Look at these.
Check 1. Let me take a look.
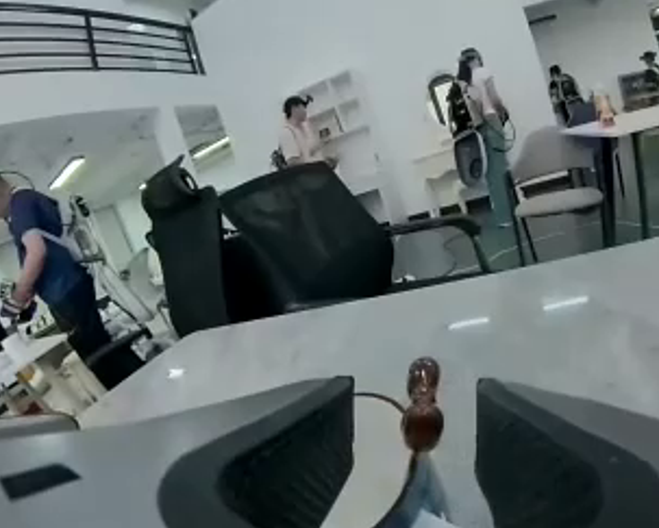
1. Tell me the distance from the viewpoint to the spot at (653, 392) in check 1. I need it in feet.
Around 0.5 ft.
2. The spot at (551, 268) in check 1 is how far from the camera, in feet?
Close to 1.1 ft.
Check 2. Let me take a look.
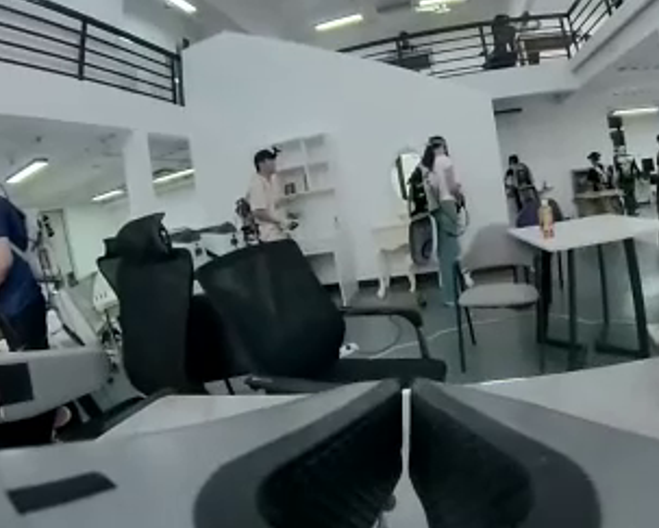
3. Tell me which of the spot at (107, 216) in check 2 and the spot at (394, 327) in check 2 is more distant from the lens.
The spot at (107, 216) in check 2 is farther.
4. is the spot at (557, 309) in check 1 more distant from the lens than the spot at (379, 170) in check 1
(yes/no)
No.
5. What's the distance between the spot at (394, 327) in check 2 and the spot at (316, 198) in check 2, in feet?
Around 5.9 ft, point to point.
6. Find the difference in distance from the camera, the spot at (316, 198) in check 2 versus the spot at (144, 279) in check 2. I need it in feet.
Around 8.3 ft deeper.
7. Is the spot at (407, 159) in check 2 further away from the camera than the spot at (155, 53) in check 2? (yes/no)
No.
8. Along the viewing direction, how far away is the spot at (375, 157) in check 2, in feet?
I'd say 11.3 ft.
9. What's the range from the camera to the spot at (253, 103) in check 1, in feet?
Maybe 12.6 ft.
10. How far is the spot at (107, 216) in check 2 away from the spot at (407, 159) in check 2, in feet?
Roughly 22.2 ft.
